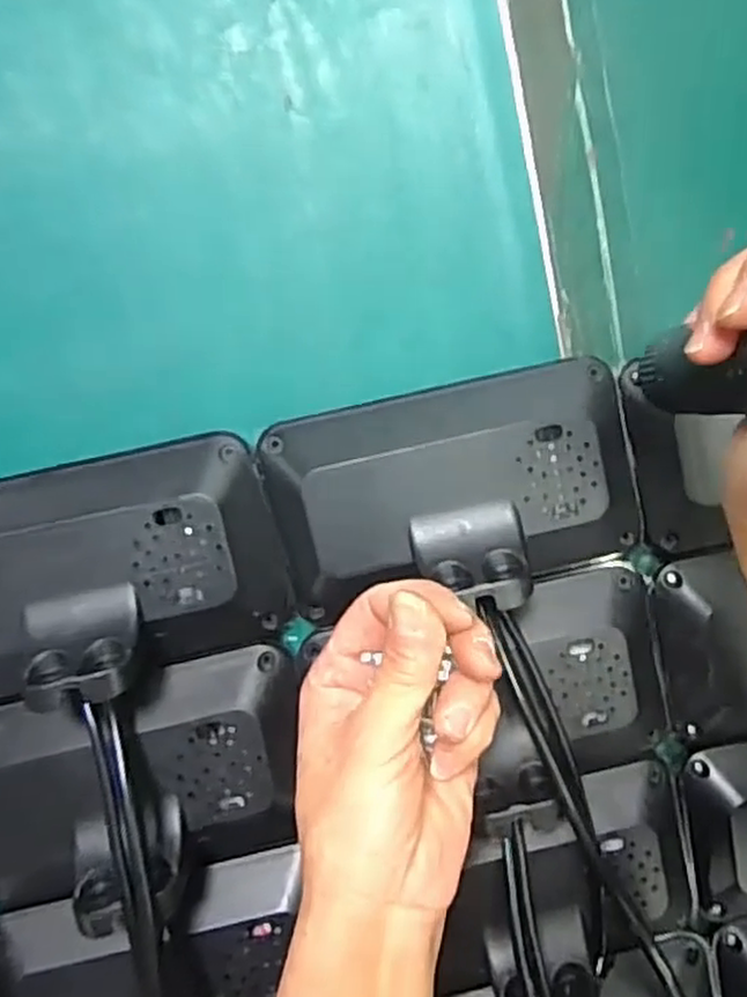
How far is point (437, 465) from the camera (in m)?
0.328
